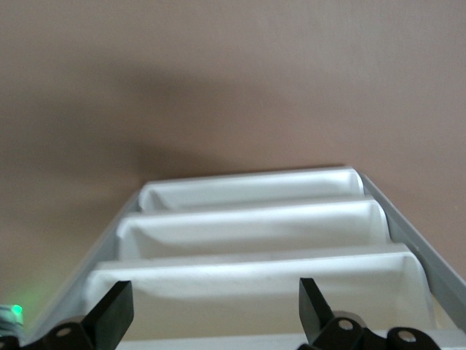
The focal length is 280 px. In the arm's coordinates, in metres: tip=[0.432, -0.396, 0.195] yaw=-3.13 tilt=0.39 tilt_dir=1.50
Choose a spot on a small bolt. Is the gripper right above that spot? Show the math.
Small bolt: at (406, 335)
Spot straight below the gripper: (231, 153)
Gap right in the image ≈ 0.069 m
Gap up in the image ≈ 0.039 m, ignoring height (the point only appears below the landing spot because of the viewpoint)
Image right, in the arm's axes = (cos(yaw), sin(yaw)) = (cos(-3.13), sin(-3.13)) = (-1.000, -0.012)
Image up, in the arm's axes = (-sin(yaw), cos(yaw)) = (0.012, -1.000)
Move = gap right × image right + gap up × image up = 0.069 × (-1.000, -0.012) + 0.039 × (0.012, -1.000) = (-0.069, -0.040) m
Goal = tip + move = (0.432, -0.396) + (-0.069, -0.040) = (0.363, -0.436) m
Length of the move = √((-0.069)² + (-0.040)²) = 0.080 m
Lined up (within 0.02 m)? 0.080 ≥ 0.02, so no
